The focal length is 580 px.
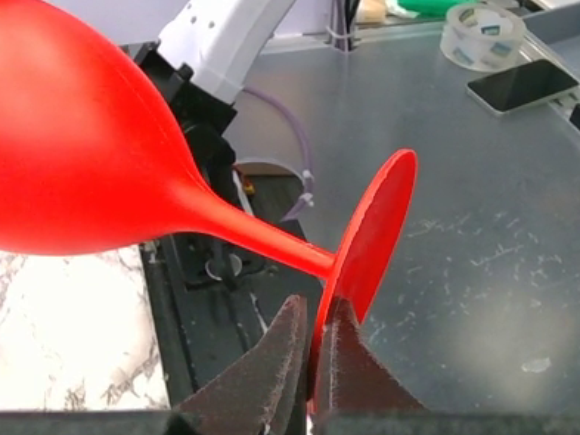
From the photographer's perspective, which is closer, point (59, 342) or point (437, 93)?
point (59, 342)

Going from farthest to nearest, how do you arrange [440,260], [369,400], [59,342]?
[440,260] → [59,342] → [369,400]

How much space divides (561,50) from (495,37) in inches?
81.93

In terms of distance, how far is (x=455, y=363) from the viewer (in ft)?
1.462

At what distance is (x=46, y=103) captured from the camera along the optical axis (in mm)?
164

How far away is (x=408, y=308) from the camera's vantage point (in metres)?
0.484

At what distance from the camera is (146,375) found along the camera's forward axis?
1.432 ft

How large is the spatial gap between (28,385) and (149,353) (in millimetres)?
85

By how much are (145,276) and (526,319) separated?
32.9cm

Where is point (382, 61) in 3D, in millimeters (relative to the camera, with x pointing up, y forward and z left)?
(212, 784, -127)

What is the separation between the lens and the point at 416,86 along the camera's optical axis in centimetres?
74.1

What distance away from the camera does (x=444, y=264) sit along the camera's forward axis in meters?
0.521

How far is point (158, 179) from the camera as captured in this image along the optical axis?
6.65 inches

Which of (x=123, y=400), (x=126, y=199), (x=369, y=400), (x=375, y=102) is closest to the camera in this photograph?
(x=369, y=400)

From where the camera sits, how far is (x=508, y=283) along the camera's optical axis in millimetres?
507

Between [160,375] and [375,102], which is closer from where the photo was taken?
[160,375]

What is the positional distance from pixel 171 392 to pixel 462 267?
0.274 metres

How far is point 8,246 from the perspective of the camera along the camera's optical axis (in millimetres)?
184

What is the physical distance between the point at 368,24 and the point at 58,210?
0.754 metres

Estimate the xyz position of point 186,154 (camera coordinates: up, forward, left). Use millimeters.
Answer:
(19, 178, 30)

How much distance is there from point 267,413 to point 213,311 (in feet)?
1.346

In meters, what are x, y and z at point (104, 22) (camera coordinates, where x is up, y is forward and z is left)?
(0.238, 0.739, 0.225)

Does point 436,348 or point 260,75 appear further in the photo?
point 260,75
